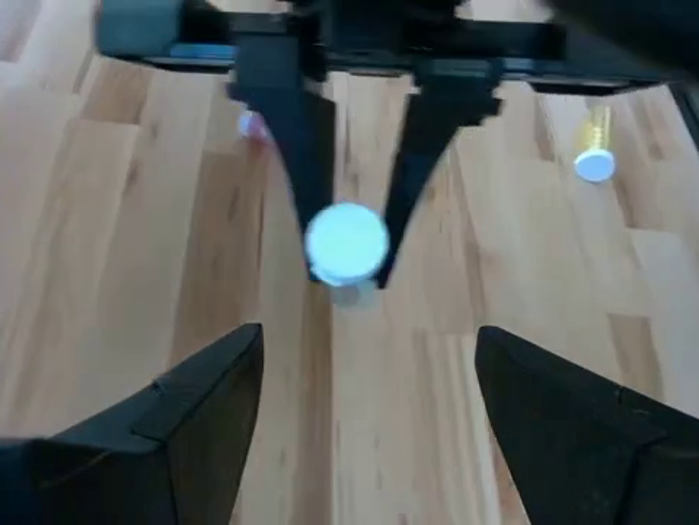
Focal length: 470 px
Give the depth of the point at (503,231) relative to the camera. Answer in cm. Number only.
33.1

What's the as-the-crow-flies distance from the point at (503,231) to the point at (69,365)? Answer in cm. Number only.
27.9

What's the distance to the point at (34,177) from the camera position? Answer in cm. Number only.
28.2

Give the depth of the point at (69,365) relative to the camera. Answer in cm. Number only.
23.8

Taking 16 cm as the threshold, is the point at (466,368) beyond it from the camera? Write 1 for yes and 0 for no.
1

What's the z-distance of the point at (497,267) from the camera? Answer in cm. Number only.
31.7

